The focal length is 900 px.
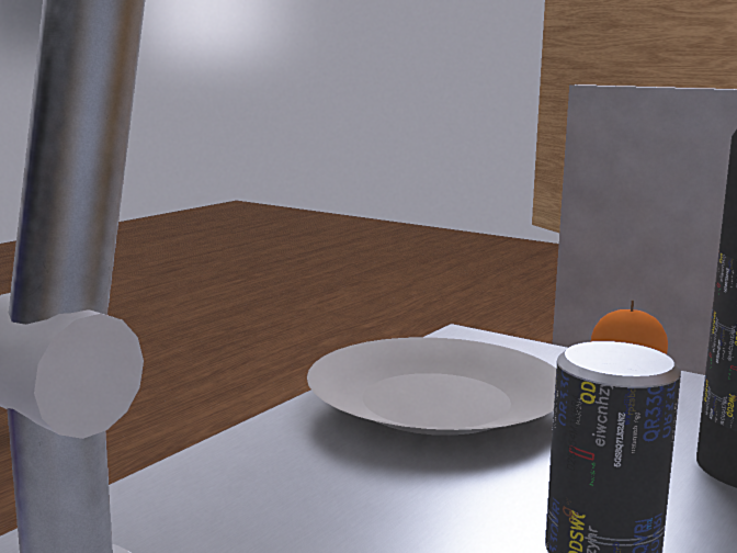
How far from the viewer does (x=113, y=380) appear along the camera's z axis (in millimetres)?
403

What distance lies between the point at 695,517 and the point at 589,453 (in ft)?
0.460

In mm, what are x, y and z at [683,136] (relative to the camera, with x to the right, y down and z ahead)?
(385, -171, 1112)

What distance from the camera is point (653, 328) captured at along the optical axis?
0.798 meters

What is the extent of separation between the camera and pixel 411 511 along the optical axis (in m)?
0.578

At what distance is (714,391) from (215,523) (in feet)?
1.143

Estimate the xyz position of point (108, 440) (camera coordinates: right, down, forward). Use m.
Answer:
(-0.773, 0.486, 2.652)

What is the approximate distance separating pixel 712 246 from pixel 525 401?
1.623ft

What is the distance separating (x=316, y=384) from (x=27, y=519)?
34.5 centimetres

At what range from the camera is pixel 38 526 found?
0.409 metres

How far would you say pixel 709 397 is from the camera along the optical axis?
25.01 inches

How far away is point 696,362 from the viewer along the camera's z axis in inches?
45.53

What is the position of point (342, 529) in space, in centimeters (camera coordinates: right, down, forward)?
(-1.6, 15.6, 55.5)

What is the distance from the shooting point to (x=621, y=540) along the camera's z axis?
0.494 m

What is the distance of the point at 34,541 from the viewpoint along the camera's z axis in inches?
16.22

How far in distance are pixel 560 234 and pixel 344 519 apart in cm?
74.5

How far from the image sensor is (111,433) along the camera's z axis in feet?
8.853
